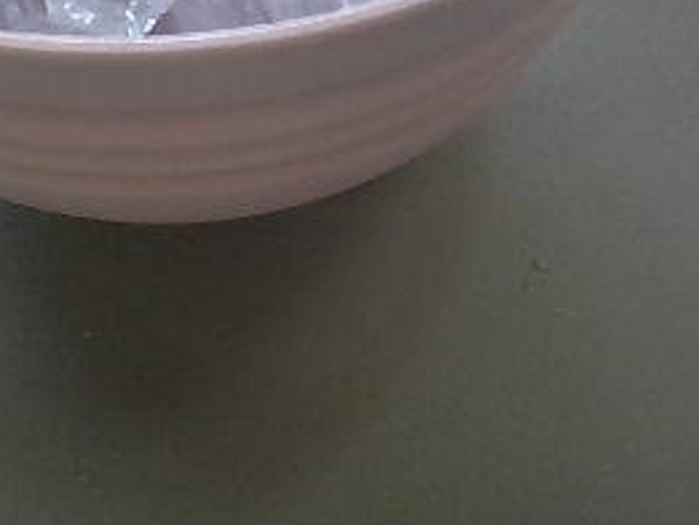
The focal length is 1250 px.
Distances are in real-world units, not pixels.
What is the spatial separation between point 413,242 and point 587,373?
0.151 feet

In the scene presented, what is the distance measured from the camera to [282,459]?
239 millimetres

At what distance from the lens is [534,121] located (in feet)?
0.95

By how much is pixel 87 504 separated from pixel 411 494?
0.199 feet

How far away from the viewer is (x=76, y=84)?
17.0 centimetres

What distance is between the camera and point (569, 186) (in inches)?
11.01

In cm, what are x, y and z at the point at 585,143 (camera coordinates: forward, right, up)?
(28.7, 5.4, 2.7)

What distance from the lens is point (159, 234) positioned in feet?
0.88

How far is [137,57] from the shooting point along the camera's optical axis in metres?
0.17

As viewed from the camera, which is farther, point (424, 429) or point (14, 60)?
point (424, 429)

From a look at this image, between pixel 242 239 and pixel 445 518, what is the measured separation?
7.5 centimetres

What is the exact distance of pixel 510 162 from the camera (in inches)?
11.12

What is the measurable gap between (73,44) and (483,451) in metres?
0.12

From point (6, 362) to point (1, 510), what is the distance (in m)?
0.03

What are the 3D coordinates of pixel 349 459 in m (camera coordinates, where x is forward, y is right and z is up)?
(0.240, 0.000, -0.038)

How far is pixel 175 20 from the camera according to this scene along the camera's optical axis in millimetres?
229

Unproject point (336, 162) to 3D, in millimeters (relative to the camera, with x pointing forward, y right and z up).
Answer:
(207, -2, 17)

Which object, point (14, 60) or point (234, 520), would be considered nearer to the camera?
point (14, 60)

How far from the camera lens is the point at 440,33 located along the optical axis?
0.18m

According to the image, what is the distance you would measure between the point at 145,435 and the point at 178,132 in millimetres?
79
